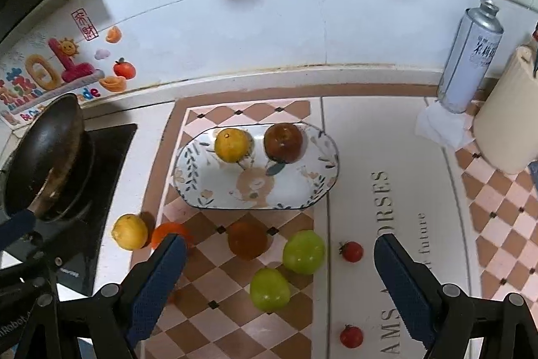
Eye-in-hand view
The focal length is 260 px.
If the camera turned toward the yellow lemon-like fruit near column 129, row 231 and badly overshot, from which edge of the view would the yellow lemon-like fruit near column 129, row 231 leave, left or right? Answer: right
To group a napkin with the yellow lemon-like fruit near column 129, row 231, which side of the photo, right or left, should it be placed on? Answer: left
